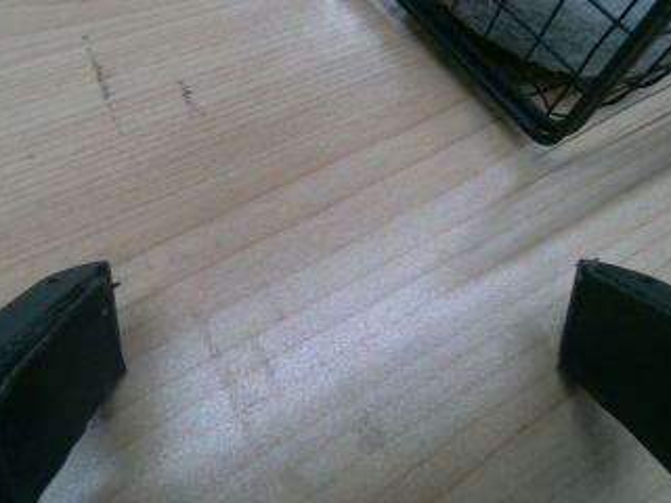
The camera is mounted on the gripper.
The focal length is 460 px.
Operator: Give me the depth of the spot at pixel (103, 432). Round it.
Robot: Somewhere near 0.09 m.
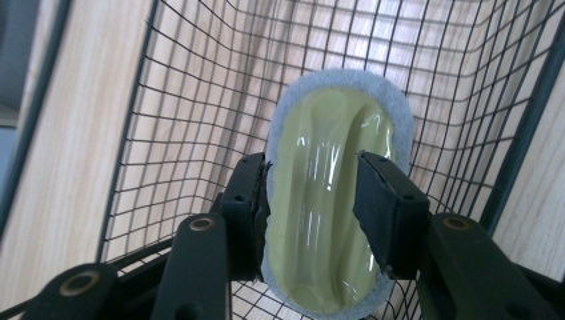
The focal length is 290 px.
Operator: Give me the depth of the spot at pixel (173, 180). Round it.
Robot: Somewhere near 0.21 m.
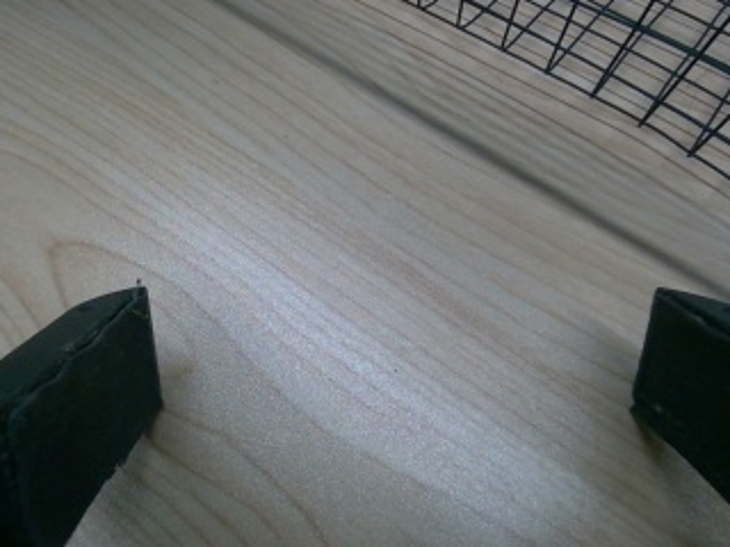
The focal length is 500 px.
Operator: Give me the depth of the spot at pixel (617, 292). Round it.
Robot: Somewhere near 0.11 m.
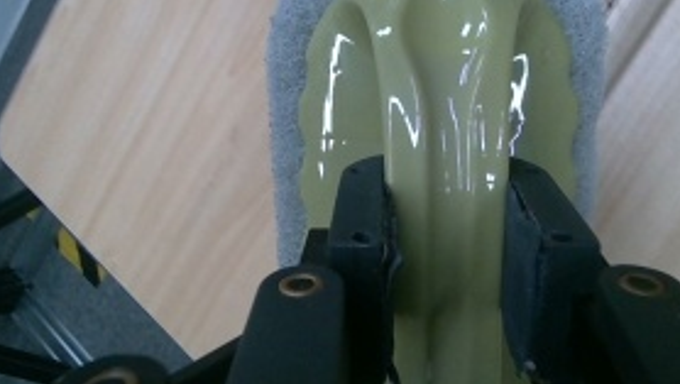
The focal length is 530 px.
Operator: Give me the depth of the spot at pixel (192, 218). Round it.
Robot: Somewhere near 0.35 m.
